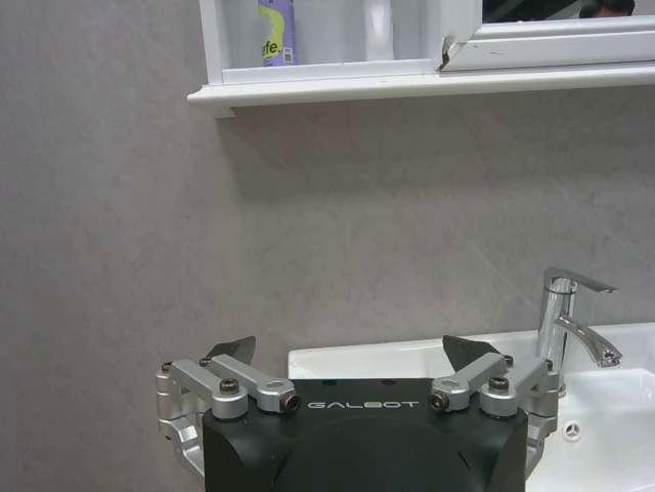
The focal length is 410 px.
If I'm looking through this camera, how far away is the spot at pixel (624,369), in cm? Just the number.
65
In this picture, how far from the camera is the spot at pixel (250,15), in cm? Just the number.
55
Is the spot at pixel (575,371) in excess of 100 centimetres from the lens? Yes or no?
No.
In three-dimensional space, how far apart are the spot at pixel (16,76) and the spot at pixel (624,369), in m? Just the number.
1.02
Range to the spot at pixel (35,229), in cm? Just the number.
60
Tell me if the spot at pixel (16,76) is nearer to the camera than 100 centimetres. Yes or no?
Yes.
